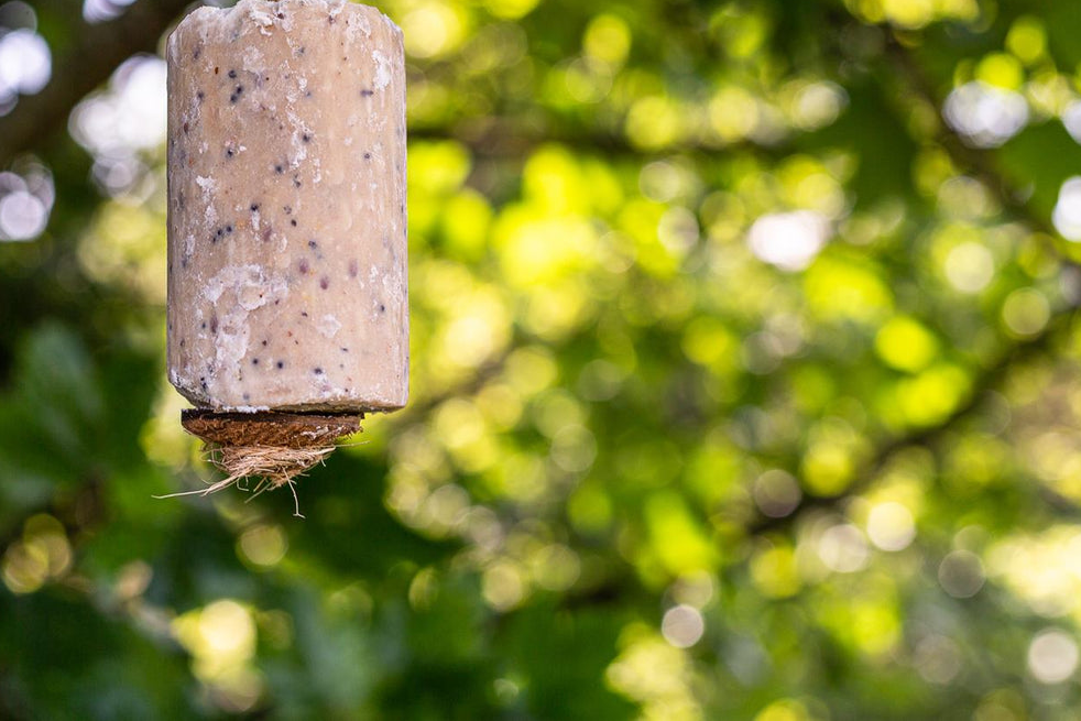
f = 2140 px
<question>Roughly how long would you say the cylindrical fat block at (x=288, y=207) is (mm)? Tell me briefly.</question>
<answer>It's about 120 millimeters long.</answer>
<question>Tell me how wide the cylindrical fat block at (x=288, y=207) is. Answer in mm. Tell me briefly.</question>
<answer>Maybe 69 millimeters.</answer>
<question>What depth does the camera see the cylindrical fat block at (x=288, y=207) at (mm)? Tell me briefly.</question>
<answer>Approximately 627 millimeters.</answer>
